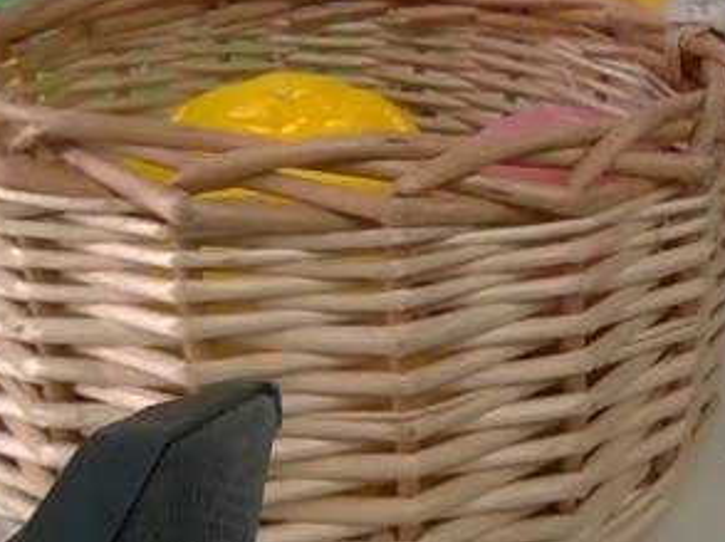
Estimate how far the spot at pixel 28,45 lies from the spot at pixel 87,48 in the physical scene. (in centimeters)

2.2

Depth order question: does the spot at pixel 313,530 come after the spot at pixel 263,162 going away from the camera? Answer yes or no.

yes

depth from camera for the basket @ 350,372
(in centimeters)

16.1

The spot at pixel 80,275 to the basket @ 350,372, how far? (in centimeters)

4.6

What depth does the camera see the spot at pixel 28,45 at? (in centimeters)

25.6

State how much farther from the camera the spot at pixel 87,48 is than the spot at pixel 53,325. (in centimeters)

10.4

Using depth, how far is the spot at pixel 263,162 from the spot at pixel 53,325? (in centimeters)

4.9

